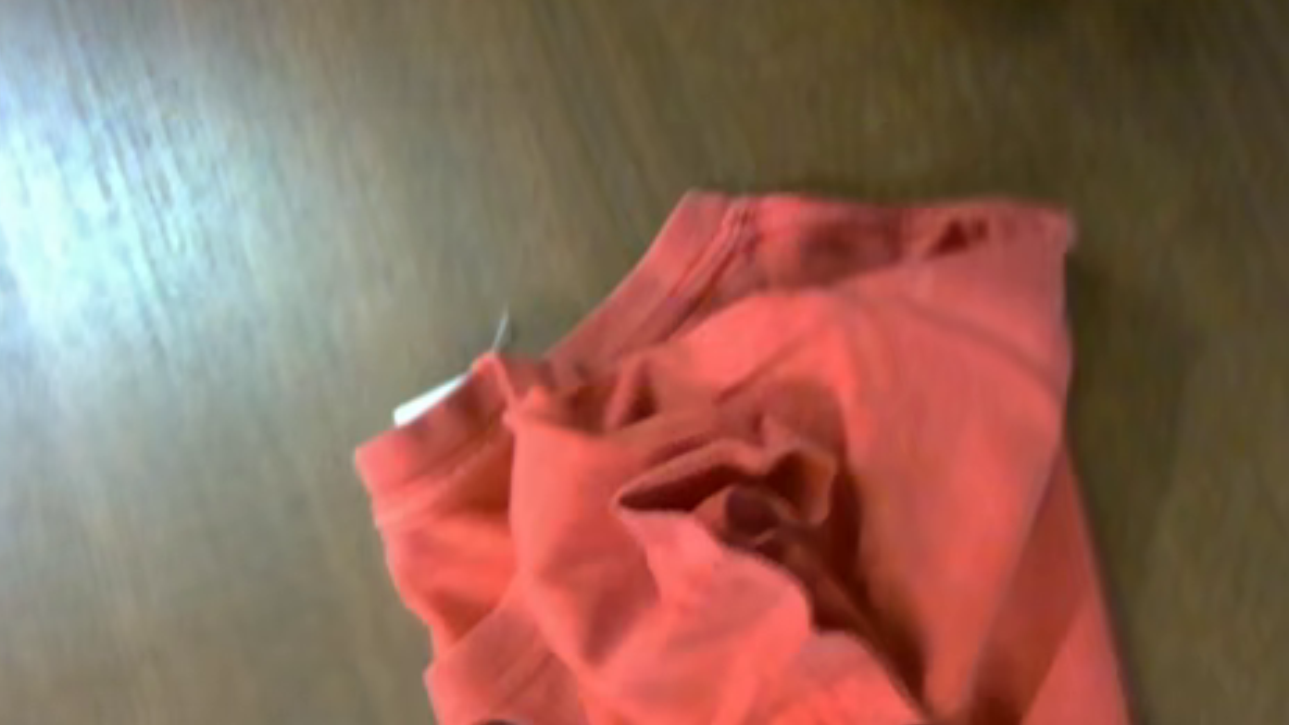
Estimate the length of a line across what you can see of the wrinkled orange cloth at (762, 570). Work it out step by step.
Actual span ≈ 17.2 cm
Edges: (421, 616), (1084, 527)
Span in the image = √((1084 - 421)² + (616 - 527)²) = 669 px
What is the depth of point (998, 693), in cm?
21.3
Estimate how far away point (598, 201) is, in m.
0.261
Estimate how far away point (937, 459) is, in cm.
20.5
